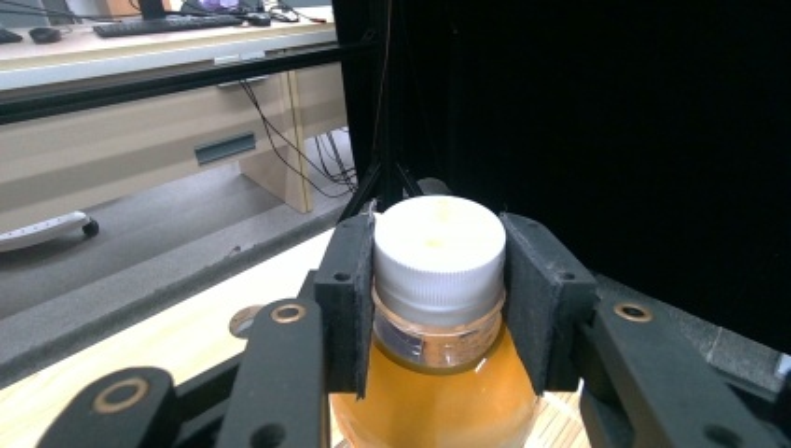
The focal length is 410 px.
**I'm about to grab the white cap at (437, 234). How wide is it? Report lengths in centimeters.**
2.8 cm.

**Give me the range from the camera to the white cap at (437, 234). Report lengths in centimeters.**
9.3 cm.

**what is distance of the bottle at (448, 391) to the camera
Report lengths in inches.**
3.5 in.

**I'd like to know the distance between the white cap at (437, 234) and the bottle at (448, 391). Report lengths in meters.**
0.035 m.

